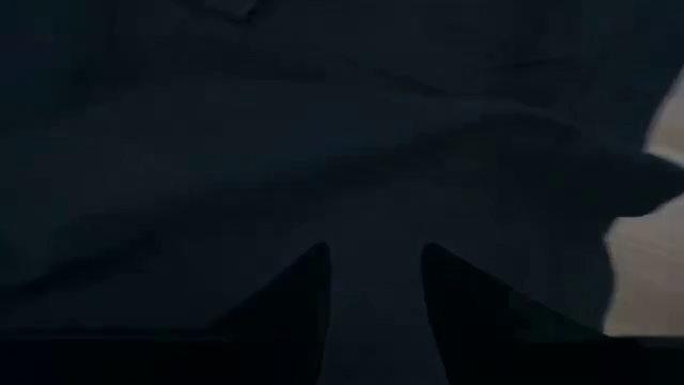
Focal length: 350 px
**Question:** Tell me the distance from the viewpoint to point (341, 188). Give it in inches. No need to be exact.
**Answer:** Seen from the camera, point (341, 188) lies at a depth of 7 inches.

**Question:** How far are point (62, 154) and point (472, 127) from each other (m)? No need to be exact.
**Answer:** The actual distance between point (62, 154) and point (472, 127) is close to 0.20 meters.

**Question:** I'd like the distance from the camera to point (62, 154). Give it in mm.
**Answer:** The z-distance from the camera to point (62, 154) is 171 millimeters.

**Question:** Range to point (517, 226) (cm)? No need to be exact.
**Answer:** The depth of point (517, 226) is 16 centimeters.

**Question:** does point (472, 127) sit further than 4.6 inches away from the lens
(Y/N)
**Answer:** Y.

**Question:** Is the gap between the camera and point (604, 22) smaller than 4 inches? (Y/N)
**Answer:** N.

